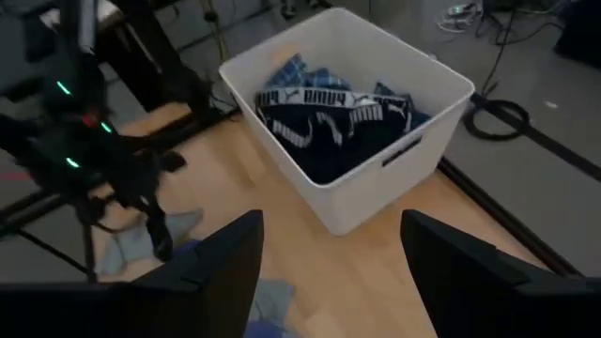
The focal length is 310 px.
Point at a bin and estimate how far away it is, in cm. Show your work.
Position in the image: (341, 43)
Opposite edges: (302, 23), (416, 183)
Apparent size = sqrt((416 - 302)^2 + (183 - 23)^2) = 196 px
Actual size ≈ 40.6 cm
Depth = focal length * actual size / apparent size = 310 * 40.6 / 196 = 64.2 cm
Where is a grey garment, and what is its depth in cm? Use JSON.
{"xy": [130, 243], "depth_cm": 67.3}
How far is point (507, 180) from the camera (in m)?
1.398
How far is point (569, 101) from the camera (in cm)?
156.8
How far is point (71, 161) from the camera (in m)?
0.411
